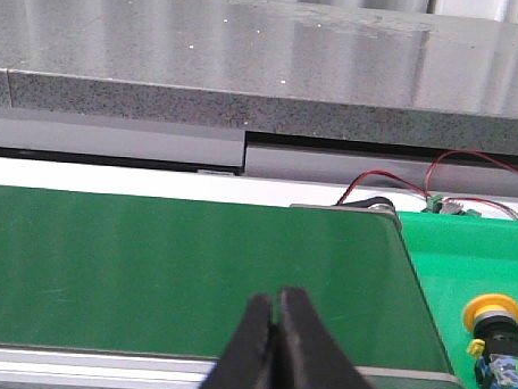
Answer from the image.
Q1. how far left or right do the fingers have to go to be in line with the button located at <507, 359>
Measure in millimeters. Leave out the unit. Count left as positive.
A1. -131

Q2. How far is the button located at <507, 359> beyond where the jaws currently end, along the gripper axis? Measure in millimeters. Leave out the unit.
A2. 172

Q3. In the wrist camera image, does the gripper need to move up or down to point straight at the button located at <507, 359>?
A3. down

